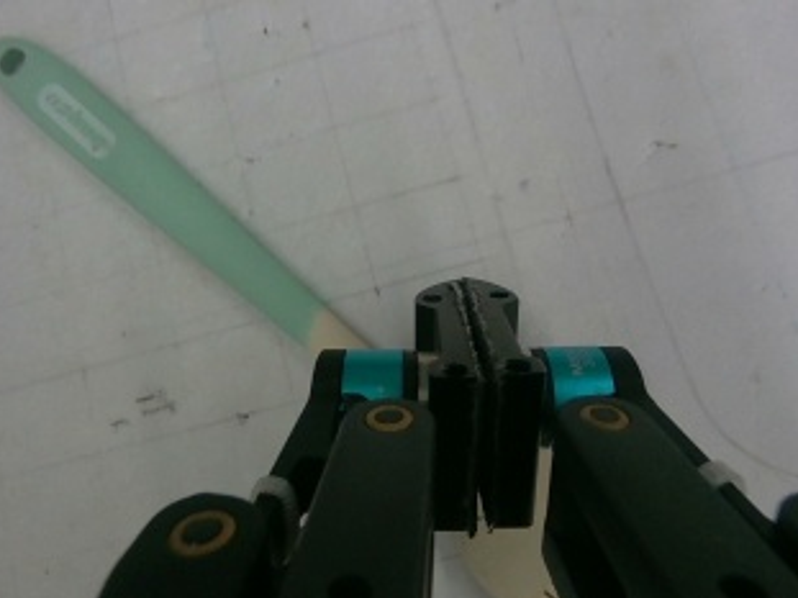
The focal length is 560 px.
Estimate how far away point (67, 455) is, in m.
0.126
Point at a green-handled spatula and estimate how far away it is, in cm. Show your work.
Location: (152, 196)
Endpoints: (154, 224), (195, 178)
Size in the image = √((195 - 154)² + (224 - 178)²) = 62 px
Physical size ≈ 1.4 cm
Distance = focal length · physical size / size in the image = 560 · 1.4 / 62 = 12.6 cm
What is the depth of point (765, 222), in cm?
11.6
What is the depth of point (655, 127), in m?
0.121
